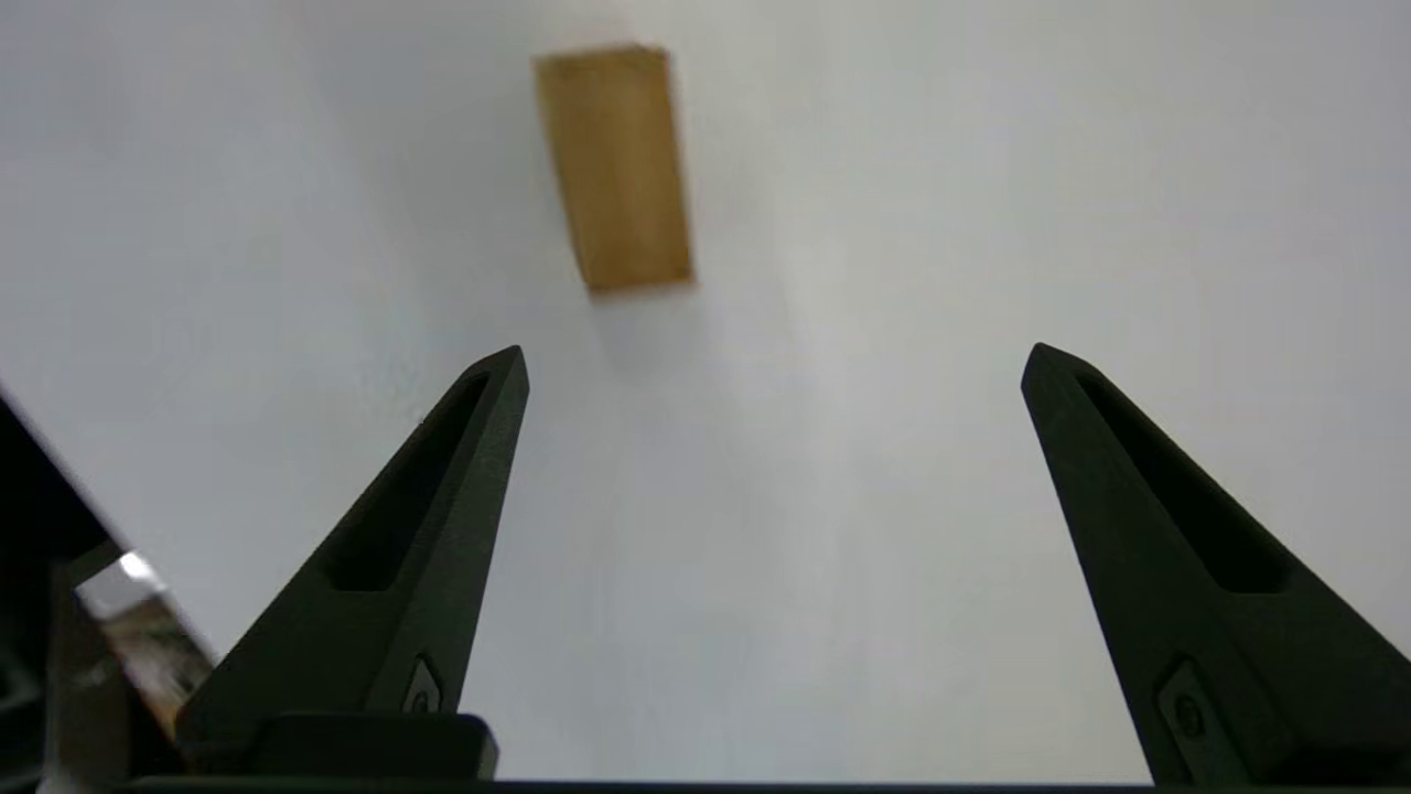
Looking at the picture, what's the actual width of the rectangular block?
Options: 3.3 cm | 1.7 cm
3.3 cm
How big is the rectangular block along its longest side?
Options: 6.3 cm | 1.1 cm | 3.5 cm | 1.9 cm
6.3 cm
